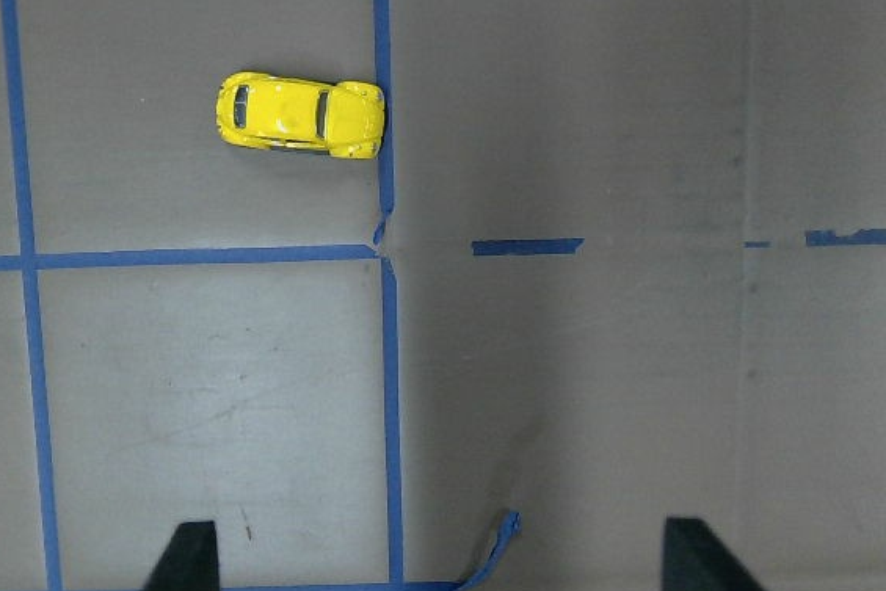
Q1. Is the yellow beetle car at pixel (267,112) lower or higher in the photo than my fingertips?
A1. higher

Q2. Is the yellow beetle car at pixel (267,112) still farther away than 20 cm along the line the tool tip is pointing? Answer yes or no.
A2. yes

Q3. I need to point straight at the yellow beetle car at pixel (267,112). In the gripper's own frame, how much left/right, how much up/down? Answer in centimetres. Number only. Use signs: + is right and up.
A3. [-8.6, 12.0]

